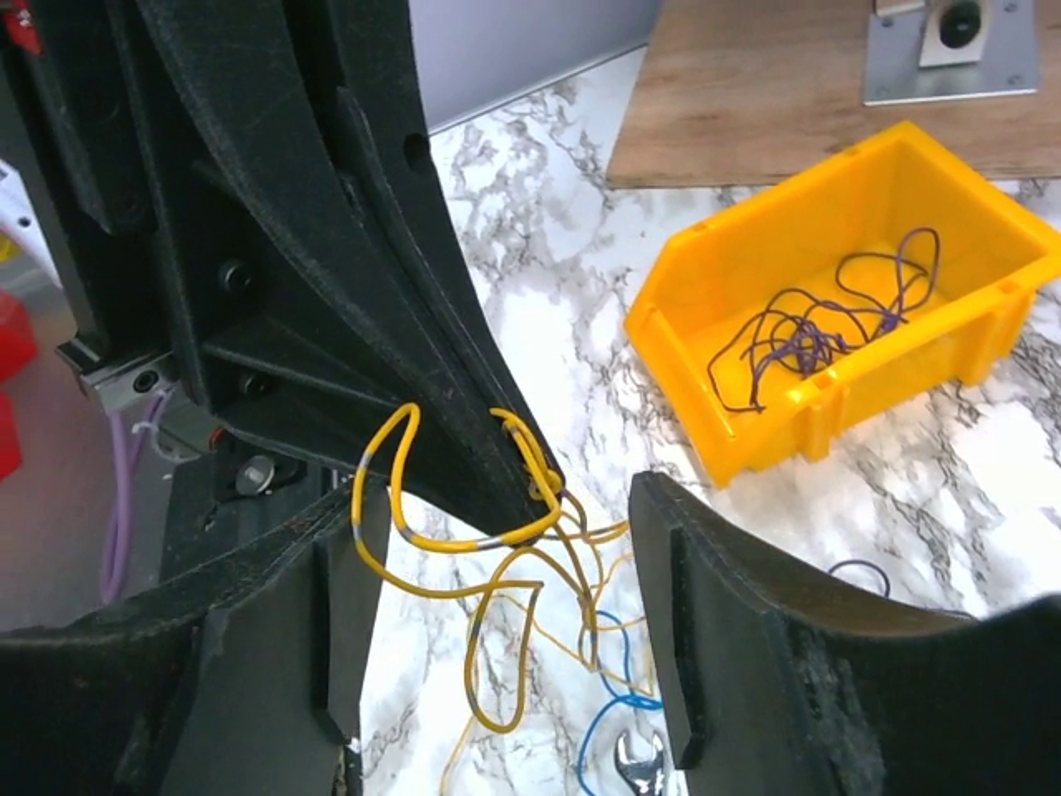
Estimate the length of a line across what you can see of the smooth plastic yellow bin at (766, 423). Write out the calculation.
Actual size ≈ 13.0 cm
Opposite edges: (790, 178), (902, 402)
Size in the image = √((902 − 790)² + (402 − 178)²) = 250 px
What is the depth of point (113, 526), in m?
0.459
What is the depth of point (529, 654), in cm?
33.7
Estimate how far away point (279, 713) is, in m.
0.080
